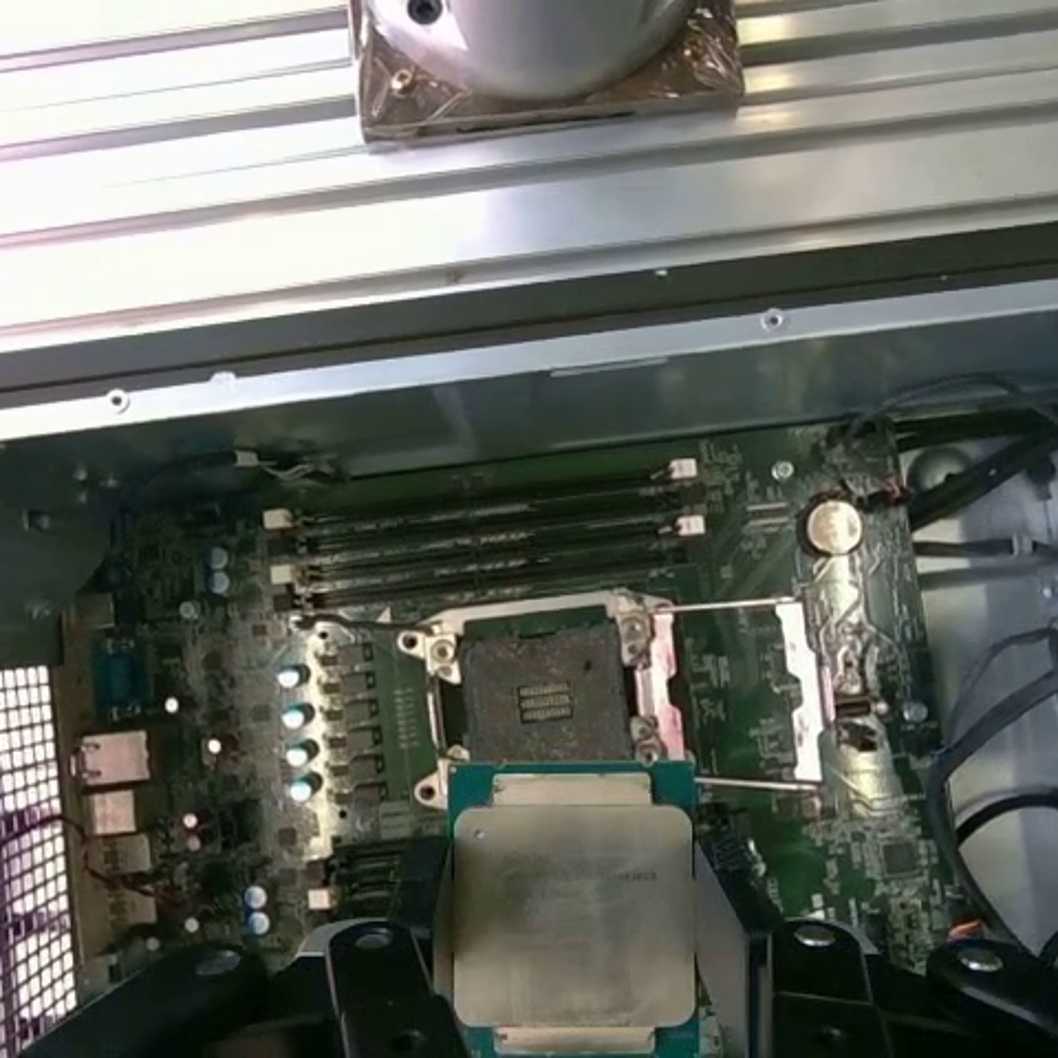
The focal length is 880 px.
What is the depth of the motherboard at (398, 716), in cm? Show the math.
Physical size ~ 30.4 cm
Edges: (80, 732), (928, 692)
Size in the image = sqrt((928 - 80)**2 + (732 - 692)**2) = 849 px
Distance from the camera = focal length * physical size / size in the image = 880 * 30.4 / 849 = 31.5 cm
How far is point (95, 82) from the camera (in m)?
0.368
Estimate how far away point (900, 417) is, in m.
0.337
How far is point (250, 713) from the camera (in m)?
0.325
